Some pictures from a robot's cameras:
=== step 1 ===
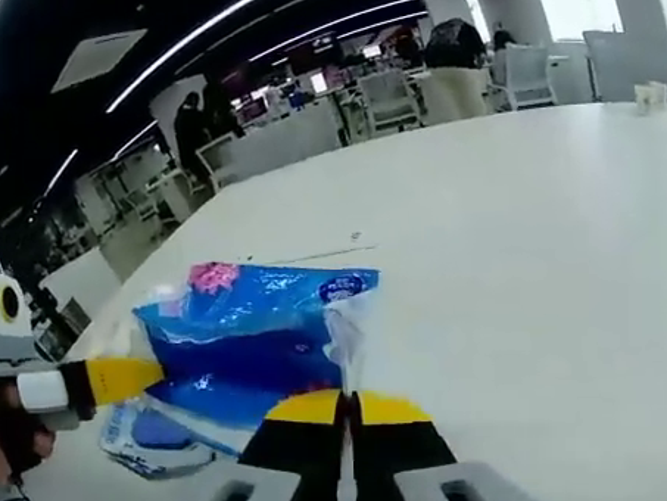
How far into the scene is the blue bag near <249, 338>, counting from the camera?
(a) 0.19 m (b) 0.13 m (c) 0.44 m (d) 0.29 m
(b)

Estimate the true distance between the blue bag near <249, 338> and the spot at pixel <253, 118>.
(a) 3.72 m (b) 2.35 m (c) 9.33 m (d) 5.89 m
(a)

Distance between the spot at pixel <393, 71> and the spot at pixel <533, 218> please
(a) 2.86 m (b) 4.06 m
(a)

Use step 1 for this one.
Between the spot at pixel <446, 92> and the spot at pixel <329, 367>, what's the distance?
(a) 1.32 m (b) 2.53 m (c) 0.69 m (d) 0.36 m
(b)

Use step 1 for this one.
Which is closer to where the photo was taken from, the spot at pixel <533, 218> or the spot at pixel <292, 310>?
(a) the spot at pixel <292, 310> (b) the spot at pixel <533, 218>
(a)

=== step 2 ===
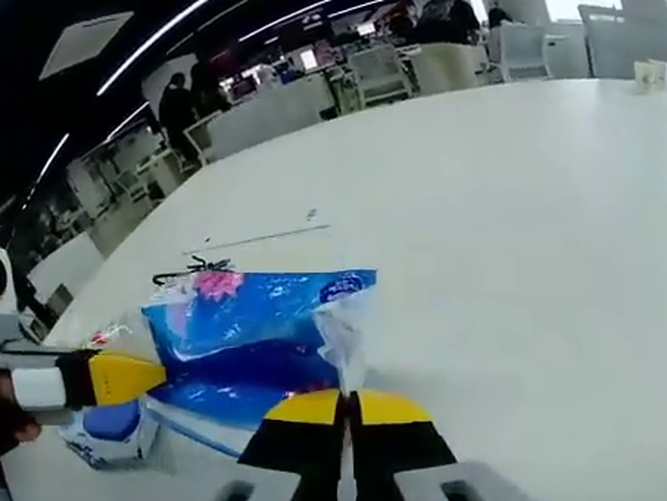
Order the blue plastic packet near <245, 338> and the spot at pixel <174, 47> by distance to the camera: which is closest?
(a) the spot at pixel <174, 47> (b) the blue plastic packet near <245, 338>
(b)

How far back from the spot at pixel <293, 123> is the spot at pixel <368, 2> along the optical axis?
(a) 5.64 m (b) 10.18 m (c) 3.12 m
(c)

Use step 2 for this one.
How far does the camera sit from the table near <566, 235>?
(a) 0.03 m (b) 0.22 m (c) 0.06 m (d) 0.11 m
(b)

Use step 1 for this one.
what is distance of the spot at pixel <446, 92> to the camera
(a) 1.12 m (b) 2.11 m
(b)

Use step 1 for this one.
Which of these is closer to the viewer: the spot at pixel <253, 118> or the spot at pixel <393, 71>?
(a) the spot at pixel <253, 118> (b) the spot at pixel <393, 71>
(b)

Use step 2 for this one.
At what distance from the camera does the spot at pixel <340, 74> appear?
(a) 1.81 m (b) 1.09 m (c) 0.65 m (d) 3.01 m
(d)

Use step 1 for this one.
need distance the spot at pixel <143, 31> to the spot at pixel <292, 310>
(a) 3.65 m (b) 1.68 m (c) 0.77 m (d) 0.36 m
(a)

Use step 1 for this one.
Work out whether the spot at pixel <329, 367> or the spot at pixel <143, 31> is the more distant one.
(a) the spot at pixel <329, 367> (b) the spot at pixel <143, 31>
(b)

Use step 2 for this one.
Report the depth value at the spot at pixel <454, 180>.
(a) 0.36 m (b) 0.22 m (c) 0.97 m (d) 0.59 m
(a)

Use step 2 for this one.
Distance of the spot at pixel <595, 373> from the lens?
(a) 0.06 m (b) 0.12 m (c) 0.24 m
(b)

